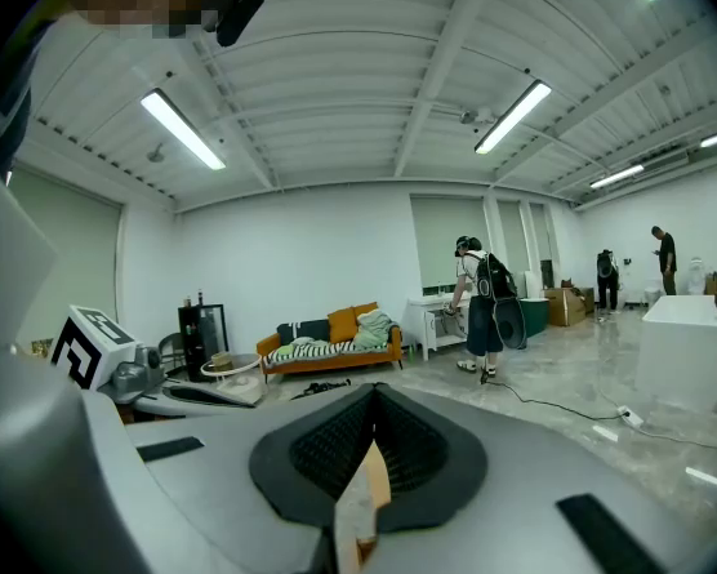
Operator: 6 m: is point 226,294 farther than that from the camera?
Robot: no
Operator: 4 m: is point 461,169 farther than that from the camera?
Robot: no
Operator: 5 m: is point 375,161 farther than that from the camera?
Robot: no
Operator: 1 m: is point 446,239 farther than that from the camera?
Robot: yes
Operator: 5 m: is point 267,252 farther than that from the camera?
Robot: no
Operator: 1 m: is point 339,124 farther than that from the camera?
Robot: yes
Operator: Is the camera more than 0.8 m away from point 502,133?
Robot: yes
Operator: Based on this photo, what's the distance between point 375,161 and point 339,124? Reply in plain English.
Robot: I'd say 0.88 m.
